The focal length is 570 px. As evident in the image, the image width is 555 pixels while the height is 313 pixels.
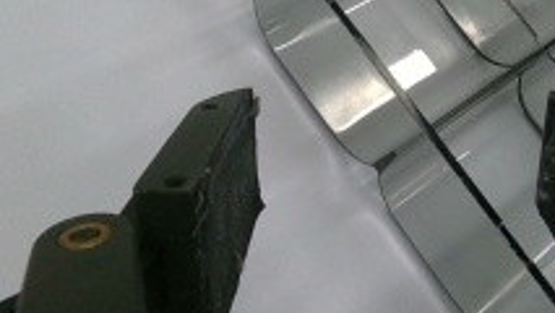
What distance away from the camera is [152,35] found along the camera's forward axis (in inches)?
6.55

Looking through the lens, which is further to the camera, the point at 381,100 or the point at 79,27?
the point at 79,27

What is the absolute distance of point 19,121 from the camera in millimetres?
154

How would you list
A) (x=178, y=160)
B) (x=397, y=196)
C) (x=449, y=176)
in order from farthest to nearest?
(x=397, y=196) > (x=449, y=176) > (x=178, y=160)

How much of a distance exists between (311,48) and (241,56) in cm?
3.0

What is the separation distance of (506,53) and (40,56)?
14.4 centimetres

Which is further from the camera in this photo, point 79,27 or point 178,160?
point 79,27

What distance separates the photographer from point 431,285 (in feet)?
0.514

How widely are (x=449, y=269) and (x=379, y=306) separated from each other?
22mm

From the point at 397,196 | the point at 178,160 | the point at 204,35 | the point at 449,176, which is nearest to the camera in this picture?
the point at 178,160

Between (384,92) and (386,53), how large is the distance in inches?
2.15

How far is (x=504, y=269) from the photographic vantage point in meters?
0.122

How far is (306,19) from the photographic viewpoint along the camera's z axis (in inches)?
5.50

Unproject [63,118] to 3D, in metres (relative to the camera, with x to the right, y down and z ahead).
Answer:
(-0.055, -0.010, 0.156)

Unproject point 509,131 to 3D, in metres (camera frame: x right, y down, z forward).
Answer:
(0.075, -0.008, 0.174)

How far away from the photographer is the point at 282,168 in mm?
160

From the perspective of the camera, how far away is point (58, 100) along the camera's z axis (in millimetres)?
157

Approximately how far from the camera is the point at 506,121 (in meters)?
0.175

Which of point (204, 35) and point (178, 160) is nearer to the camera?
point (178, 160)

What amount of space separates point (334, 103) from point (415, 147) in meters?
0.031

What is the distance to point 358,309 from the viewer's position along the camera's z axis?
0.152 m

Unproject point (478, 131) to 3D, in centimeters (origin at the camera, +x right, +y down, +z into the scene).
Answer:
(6.3, -0.8, 17.2)

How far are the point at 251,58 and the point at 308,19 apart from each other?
0.035m
